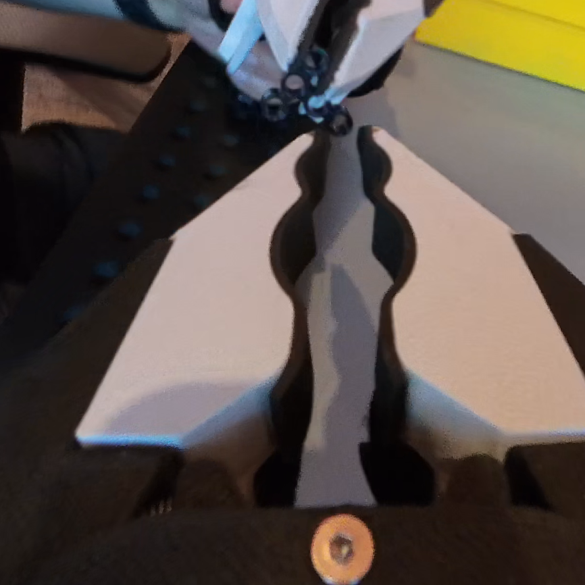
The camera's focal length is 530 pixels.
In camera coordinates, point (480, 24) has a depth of 34.6 cm.
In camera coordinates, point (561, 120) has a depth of 35.0 cm.
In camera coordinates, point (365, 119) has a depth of 32.1 cm.
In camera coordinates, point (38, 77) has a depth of 131.8 cm.
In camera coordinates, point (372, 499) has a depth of 21.1 cm.
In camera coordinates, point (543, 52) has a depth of 35.1 cm.
